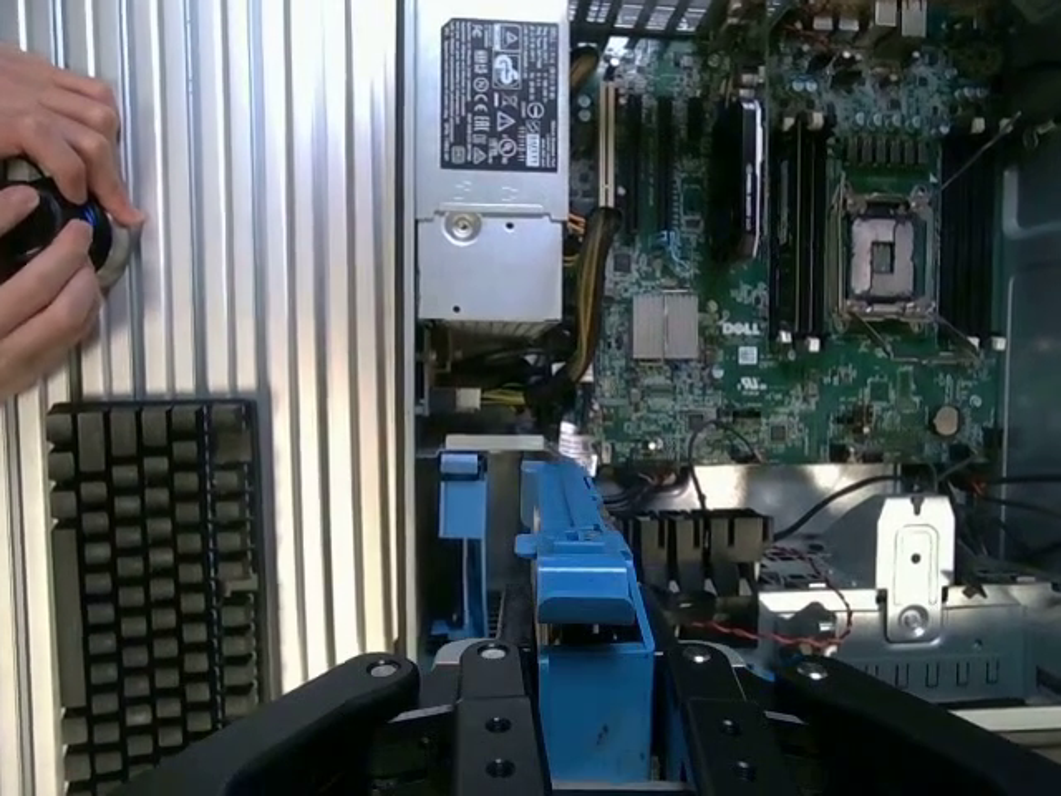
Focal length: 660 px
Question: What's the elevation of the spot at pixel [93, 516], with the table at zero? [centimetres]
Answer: Approx. 3.5cm.

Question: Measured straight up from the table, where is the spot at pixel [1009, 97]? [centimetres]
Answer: Approx. 3.5cm.

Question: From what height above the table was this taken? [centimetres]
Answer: Approx. 45.9cm.

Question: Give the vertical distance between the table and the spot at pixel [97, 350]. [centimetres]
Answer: Approx. 0.0cm.

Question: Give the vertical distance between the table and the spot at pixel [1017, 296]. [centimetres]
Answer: Approx. 4.0cm.

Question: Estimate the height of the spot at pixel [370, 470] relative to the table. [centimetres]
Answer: Approx. 0.0cm.

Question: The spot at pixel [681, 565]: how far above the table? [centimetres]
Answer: Approx. 10.2cm.

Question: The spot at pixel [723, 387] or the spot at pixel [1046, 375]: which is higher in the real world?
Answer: The spot at pixel [1046, 375].

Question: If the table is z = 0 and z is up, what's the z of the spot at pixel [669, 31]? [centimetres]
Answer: Approx. 3.0cm.

